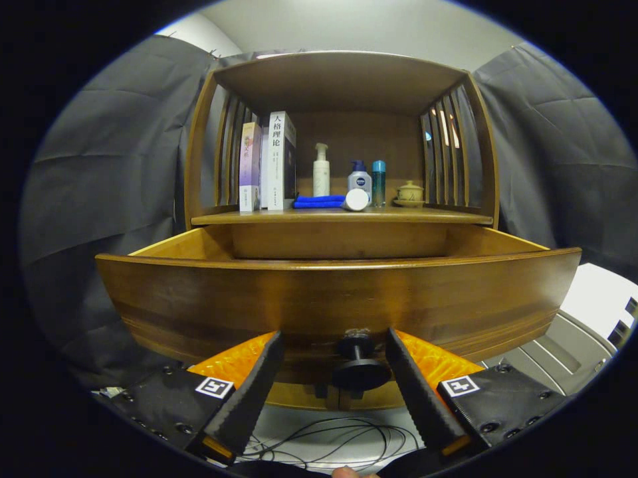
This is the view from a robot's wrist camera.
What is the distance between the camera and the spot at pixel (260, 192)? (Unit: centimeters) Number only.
47.8
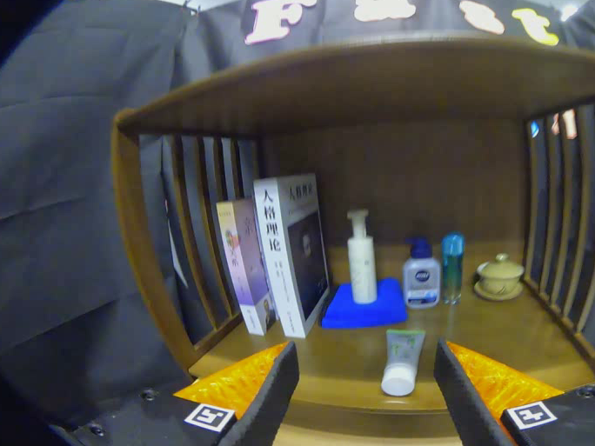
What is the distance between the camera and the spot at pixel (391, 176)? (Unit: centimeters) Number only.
46.0
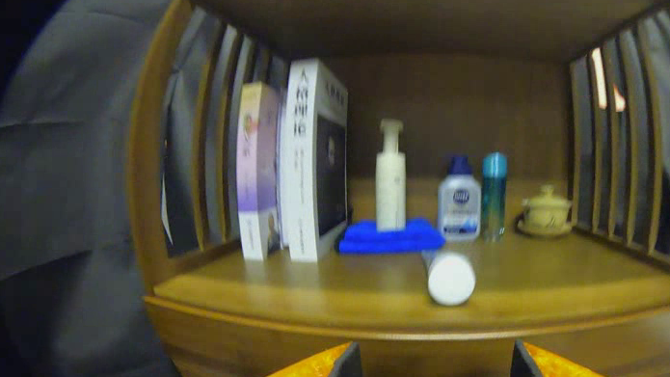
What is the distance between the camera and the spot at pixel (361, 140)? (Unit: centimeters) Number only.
50.5
